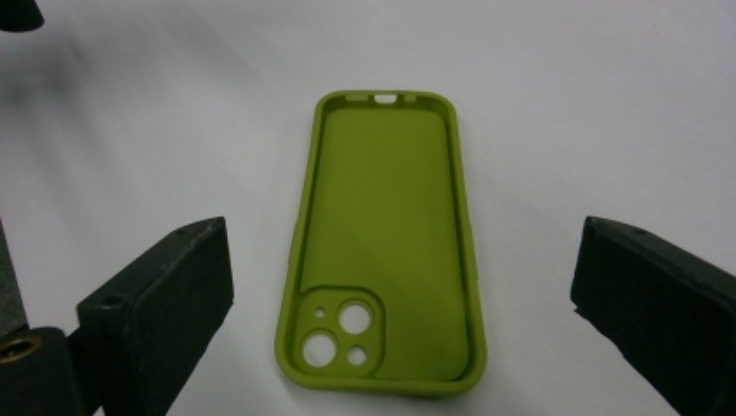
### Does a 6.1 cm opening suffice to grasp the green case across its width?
No.

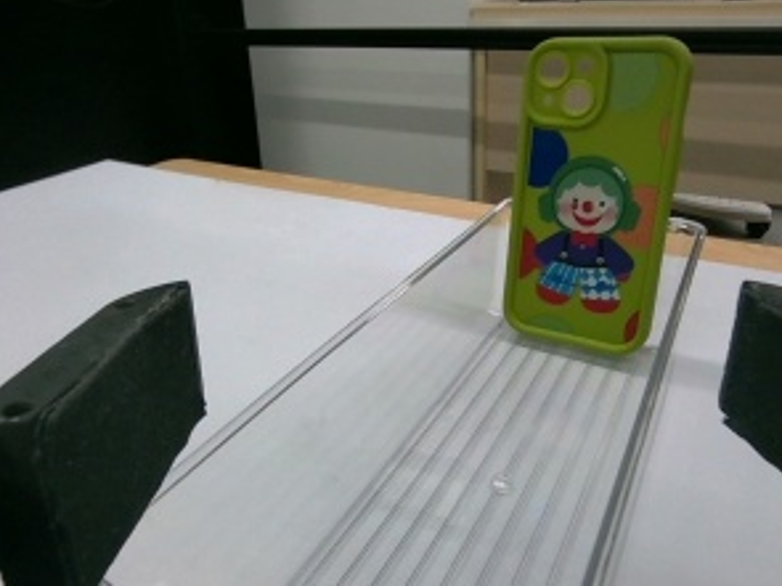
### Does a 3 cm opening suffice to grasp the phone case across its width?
No.

